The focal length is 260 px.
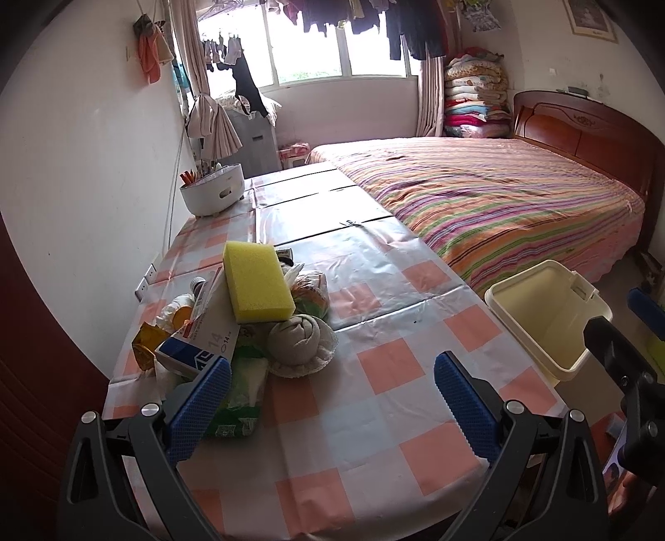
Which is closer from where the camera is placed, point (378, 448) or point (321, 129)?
point (378, 448)

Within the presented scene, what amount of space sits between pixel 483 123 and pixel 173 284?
2.749m

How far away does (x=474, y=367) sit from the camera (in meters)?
0.228

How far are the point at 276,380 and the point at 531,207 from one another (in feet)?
2.269

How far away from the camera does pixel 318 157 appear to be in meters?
1.339

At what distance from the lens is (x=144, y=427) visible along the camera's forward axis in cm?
5.3

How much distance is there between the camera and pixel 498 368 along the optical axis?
0.219m

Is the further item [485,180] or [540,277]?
[485,180]

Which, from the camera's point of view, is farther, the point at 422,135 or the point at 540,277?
the point at 422,135

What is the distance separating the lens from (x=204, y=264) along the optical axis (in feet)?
1.563

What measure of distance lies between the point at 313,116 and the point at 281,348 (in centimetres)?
273.6

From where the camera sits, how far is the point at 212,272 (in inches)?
17.63

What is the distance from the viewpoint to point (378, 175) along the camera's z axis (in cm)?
78.0

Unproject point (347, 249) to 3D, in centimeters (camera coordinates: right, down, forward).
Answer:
(2.6, -5.9, 44.5)

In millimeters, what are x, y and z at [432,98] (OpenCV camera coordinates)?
(1120, -2078, 2163)

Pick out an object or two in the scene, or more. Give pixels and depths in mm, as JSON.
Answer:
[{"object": "checked tablecloth", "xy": [374, 400], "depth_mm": 224}, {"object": "white round utensil holder", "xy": [213, 189], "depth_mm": 648}, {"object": "bin", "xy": [549, 316], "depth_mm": 351}, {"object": "yellow sponge", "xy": [258, 285], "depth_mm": 242}]

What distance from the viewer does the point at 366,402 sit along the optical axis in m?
0.223

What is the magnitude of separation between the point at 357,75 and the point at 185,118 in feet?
6.347
